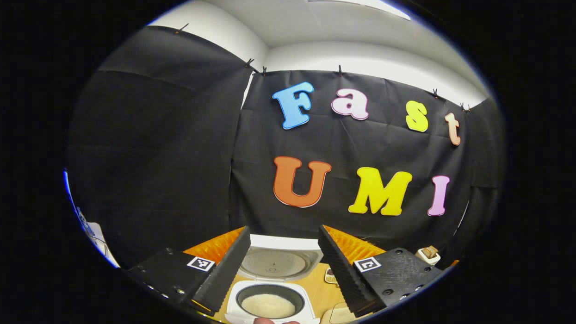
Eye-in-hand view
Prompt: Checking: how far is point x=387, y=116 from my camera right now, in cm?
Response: 65 centimetres

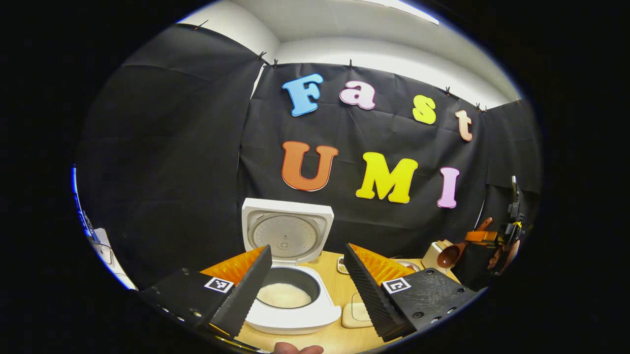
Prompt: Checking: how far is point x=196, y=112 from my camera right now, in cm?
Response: 54 centimetres

